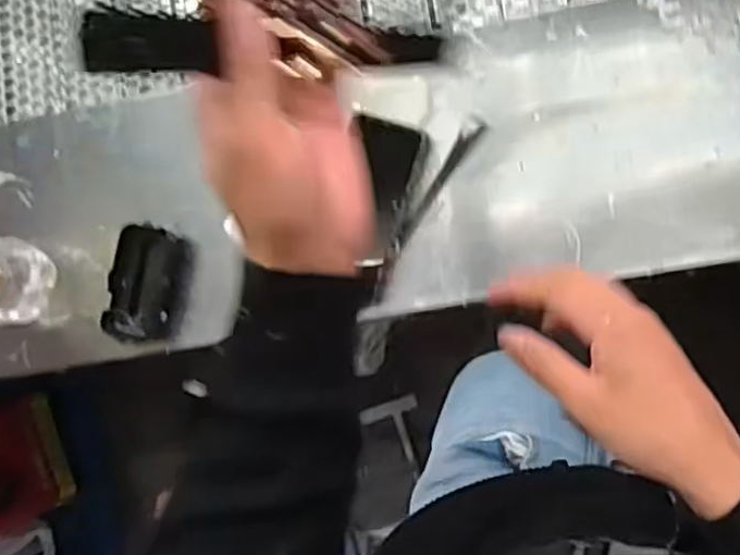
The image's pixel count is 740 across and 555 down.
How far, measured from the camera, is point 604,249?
0.619 metres

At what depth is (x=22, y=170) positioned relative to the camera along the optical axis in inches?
30.61

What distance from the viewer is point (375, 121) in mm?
646

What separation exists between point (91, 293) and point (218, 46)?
540 millimetres

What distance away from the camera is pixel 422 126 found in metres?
0.654

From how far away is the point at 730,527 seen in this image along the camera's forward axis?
14.02 inches

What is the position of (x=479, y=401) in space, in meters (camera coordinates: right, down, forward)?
(0.105, 0.110, 0.672)

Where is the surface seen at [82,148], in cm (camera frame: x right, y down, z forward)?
(-27.9, -13.4, 77.0)

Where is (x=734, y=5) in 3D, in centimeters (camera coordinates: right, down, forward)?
(31.7, -23.7, 57.5)

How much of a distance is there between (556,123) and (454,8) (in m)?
0.157

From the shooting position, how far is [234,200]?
12.89 inches

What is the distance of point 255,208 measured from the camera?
32.5 centimetres

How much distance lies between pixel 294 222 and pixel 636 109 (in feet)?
1.312

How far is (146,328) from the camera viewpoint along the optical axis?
2.443 ft

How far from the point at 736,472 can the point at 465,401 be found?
360mm

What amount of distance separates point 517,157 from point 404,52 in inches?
10.95

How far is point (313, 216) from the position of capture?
1.102ft

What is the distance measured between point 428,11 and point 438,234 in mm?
218
